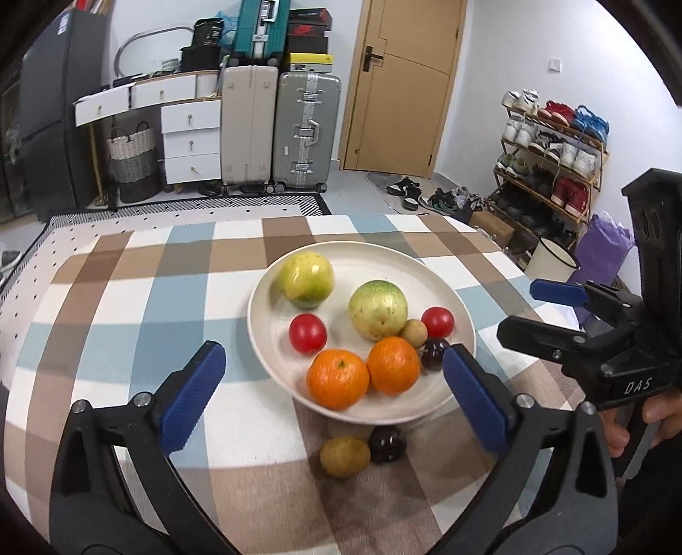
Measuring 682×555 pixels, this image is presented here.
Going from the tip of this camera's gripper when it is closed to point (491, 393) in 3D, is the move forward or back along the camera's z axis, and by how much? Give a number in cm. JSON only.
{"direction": "back", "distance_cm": 6.1}

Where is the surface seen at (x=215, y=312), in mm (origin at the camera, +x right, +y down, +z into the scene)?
(-123, 46, 253)

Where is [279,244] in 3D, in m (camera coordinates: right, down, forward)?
(-0.076, -0.033, 0.362)

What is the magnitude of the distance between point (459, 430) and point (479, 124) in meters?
2.48

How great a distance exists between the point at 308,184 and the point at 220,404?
5.576 ft

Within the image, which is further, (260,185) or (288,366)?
(260,185)

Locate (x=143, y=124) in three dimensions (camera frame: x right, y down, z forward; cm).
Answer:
(-154.7, -116.7, 146.9)

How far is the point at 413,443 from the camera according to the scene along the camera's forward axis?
0.563 ft

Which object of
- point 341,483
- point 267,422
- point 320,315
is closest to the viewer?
point 341,483

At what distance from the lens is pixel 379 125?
2076mm

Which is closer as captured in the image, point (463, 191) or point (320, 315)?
point (320, 315)

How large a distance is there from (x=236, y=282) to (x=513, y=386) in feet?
1.11

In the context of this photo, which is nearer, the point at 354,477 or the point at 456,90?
the point at 354,477

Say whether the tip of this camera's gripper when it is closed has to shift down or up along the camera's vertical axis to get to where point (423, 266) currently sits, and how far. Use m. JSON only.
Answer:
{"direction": "up", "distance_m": 0.037}

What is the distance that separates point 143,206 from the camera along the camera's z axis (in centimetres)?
142.7

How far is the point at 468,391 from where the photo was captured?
0.08 meters

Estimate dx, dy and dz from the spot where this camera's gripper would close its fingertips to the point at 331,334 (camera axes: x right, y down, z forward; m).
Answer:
(-0.002, 0.029, 0.120)

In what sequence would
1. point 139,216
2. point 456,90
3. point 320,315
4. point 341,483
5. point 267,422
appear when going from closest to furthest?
point 341,483 < point 267,422 < point 320,315 < point 139,216 < point 456,90

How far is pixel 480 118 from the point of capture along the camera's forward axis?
1.79 m

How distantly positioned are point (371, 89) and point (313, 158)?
37.52 inches

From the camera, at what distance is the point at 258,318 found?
22.8cm

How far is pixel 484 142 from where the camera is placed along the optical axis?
5.981 feet

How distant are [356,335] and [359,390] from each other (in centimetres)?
8.1

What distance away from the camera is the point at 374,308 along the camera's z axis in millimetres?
218

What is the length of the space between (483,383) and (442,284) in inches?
9.15

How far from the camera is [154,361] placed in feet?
0.63

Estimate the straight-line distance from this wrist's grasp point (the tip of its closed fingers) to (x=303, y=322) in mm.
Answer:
93
